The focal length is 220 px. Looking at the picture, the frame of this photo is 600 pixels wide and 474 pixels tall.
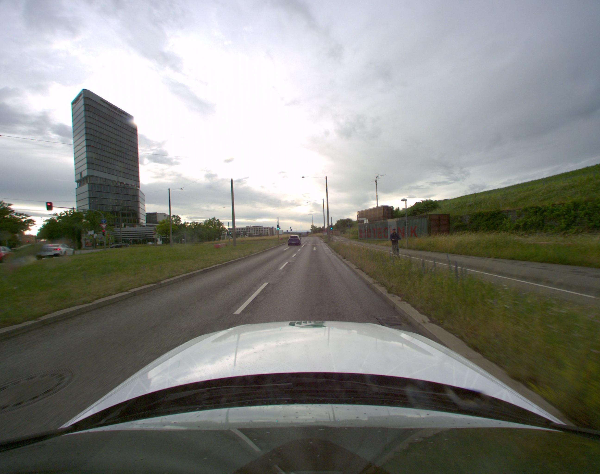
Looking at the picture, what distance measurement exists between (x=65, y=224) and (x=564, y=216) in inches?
4100

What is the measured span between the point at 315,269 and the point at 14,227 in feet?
275

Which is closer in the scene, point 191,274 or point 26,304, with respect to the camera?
point 26,304

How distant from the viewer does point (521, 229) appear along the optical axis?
62.7 feet

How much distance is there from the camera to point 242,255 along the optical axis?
15.8 metres

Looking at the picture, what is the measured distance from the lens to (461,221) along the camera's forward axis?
84.4 ft

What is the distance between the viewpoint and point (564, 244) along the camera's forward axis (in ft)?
34.3

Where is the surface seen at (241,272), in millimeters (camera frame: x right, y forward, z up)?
(-2624, 9435, -1526)

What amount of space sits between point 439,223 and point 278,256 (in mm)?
19139

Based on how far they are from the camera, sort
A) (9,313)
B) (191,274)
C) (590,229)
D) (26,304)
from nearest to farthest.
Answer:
(9,313) < (26,304) < (191,274) < (590,229)

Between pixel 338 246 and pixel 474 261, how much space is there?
11603mm

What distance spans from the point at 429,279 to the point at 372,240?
28.8m

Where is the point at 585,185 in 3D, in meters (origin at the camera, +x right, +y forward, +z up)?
(21.98, 17.58, 3.91)

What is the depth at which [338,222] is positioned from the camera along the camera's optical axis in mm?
70644

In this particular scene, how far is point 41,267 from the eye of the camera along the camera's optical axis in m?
9.36

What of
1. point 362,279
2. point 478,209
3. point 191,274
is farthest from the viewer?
point 478,209

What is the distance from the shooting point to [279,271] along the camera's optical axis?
947 centimetres

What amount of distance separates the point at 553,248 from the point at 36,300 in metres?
18.0

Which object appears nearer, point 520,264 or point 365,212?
point 520,264

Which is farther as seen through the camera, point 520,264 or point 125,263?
point 125,263

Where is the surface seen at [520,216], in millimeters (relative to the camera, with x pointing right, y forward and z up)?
(19040, 19763, 1699)

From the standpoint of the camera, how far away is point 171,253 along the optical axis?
1684cm

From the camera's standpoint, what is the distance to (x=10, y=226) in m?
52.4
